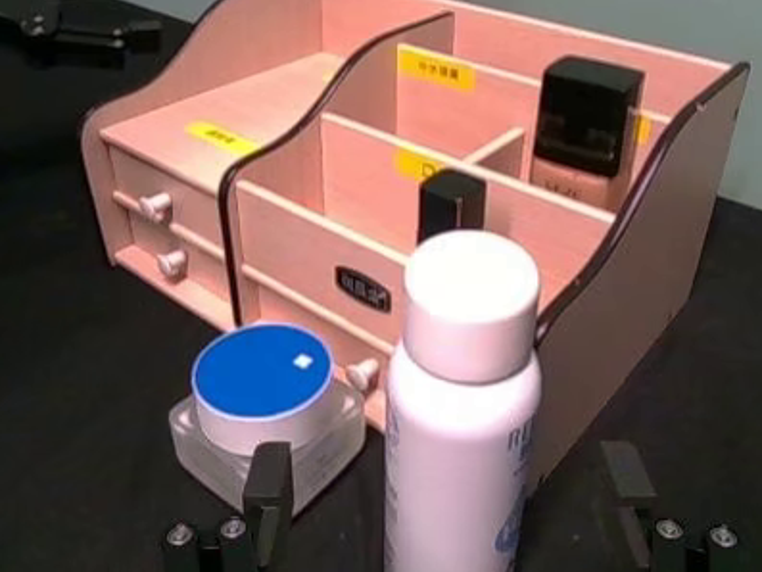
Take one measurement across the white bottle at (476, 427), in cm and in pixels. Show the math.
True span: about 4.1 cm
Edges: (384, 424), (532, 430)
Span in the image = sqrt((532 - 384)^2 + (430 - 424)^2) = 148 px
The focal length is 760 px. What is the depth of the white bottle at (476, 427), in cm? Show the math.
Distance from the camera = focal length * true span / span in the image = 760 * 4.1 / 148 = 21.1 cm
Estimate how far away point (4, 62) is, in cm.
71.9
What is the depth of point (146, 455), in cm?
32.0
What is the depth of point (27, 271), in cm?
43.1
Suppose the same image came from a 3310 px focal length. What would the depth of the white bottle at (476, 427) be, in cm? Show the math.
Distance from the camera = focal length * true span / span in the image = 3310 * 4.1 / 148 = 91.7 cm
